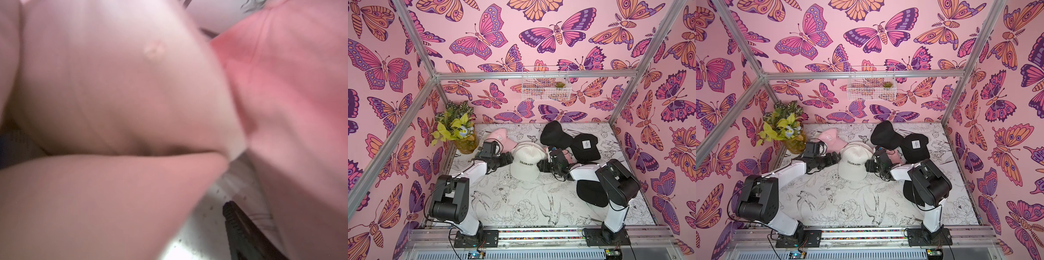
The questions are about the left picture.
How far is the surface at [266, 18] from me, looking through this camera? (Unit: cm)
About 9.8 cm.
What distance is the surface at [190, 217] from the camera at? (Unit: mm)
Depth: 112 mm.
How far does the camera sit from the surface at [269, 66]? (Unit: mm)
88 mm.
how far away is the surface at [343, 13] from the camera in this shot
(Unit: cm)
Approximately 7.6 cm.
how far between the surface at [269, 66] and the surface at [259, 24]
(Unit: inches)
It's about 1.4 in.
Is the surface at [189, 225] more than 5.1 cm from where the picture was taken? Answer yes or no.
Yes
